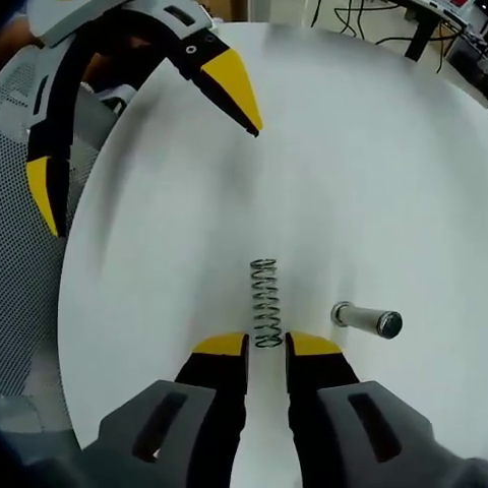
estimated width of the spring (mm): 15
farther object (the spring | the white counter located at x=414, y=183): white counter
